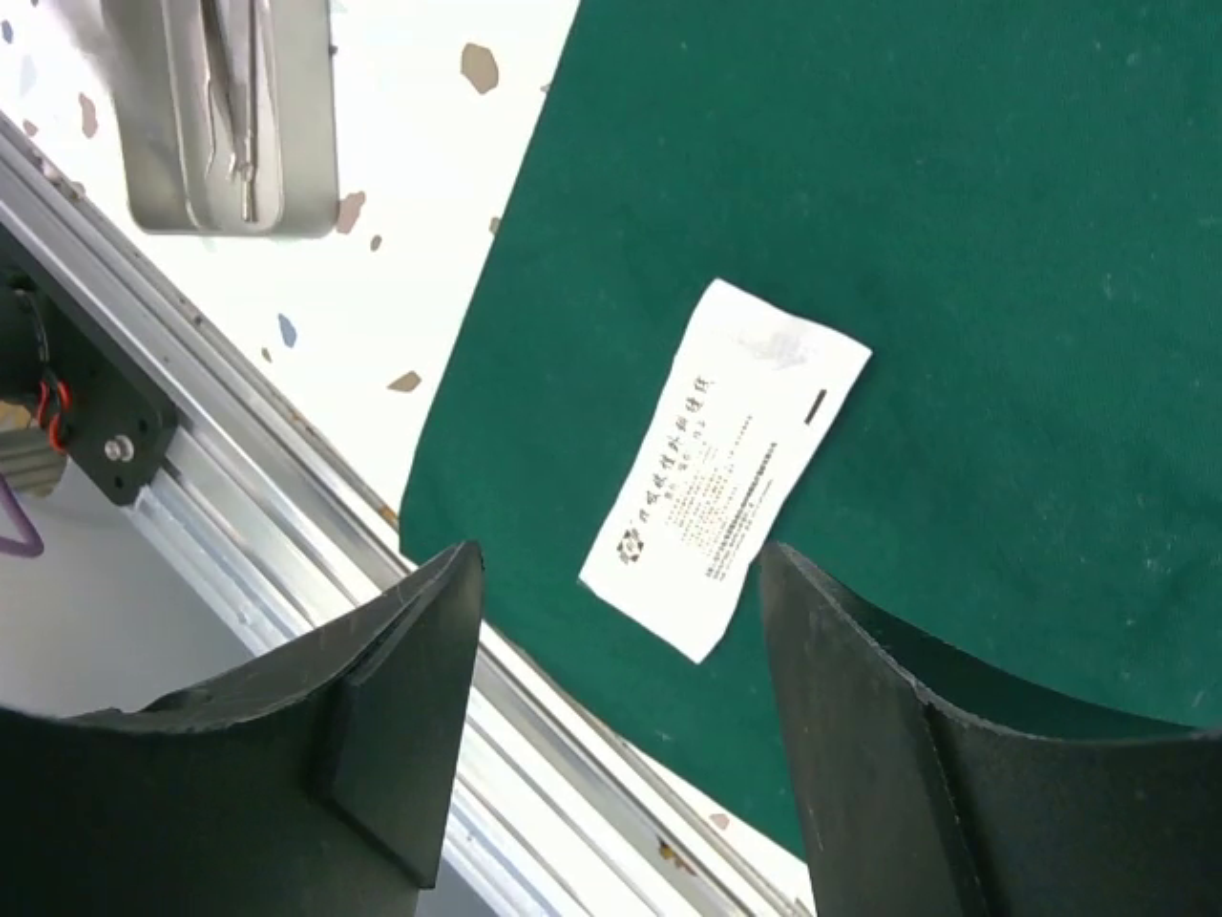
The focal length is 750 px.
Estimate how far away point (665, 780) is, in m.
0.310
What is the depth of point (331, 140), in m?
0.296
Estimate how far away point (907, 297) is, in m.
0.230
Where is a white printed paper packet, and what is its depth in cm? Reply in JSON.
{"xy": [760, 381], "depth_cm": 25.1}
